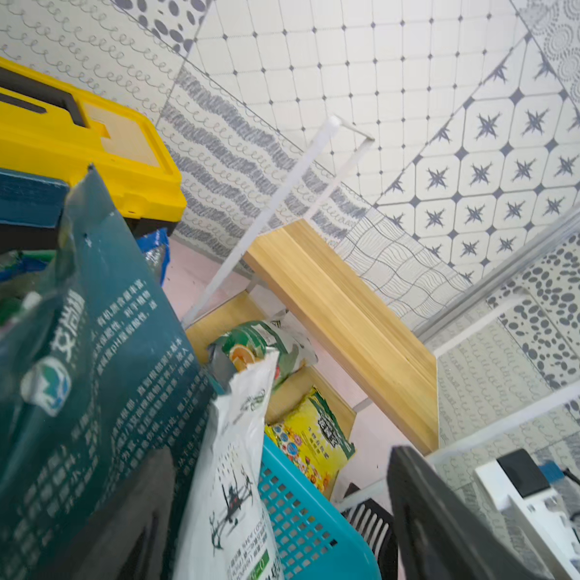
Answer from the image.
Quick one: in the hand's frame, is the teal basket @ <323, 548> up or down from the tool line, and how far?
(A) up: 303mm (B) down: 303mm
B
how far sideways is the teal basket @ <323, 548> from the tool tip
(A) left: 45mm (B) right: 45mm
B
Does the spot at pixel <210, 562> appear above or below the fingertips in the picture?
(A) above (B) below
B
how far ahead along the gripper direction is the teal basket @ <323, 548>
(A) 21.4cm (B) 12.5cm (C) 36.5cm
B
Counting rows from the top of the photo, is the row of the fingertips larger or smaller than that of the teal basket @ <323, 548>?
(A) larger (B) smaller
B
